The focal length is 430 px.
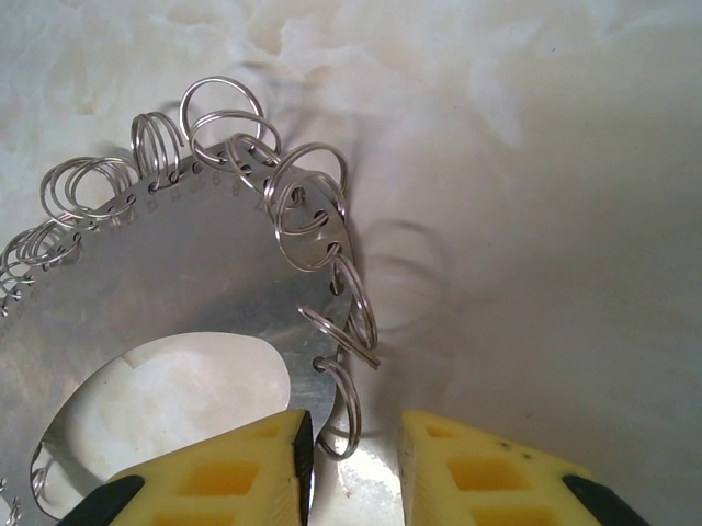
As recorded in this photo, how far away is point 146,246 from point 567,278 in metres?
0.119

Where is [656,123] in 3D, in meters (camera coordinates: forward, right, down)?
(0.077, 0.055, -0.026)

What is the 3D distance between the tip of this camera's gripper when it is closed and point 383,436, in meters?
0.012

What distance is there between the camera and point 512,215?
0.289 feet

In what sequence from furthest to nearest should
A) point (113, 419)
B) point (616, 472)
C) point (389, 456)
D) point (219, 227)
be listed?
point (113, 419)
point (219, 227)
point (389, 456)
point (616, 472)

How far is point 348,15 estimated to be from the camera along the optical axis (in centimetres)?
10.7

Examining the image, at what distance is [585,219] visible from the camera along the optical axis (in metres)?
0.082

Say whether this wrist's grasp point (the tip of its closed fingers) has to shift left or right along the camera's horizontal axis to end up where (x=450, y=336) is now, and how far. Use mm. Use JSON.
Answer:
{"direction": "right", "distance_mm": 21}

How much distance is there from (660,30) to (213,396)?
136 mm

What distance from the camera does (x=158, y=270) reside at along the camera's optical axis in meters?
0.133

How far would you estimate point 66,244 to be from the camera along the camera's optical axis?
15.2 cm

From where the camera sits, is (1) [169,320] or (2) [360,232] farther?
(1) [169,320]

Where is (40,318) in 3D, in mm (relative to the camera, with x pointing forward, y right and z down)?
(158, -115, 19)

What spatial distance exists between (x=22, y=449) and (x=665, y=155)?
0.714ft

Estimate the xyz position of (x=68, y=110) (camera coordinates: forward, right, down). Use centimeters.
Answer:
(16.5, -11.0, -6.1)

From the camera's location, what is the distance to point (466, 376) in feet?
0.303

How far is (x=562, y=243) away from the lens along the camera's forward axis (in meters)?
0.084

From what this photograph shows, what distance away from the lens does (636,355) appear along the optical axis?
0.078 m

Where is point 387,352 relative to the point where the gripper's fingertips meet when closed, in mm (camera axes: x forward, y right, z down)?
(8, 8, -15)

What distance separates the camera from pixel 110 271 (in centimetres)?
14.3

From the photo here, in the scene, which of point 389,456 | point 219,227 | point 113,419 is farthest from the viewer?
point 113,419

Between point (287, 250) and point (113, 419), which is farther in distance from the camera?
point (113, 419)

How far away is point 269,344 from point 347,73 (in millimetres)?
73

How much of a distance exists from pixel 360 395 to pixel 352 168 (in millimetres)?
55

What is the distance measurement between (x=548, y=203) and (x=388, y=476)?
7.1 centimetres

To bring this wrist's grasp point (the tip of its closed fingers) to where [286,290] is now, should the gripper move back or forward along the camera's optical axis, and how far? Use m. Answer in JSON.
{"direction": "forward", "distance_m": 0.019}

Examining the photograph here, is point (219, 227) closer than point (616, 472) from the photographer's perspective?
No
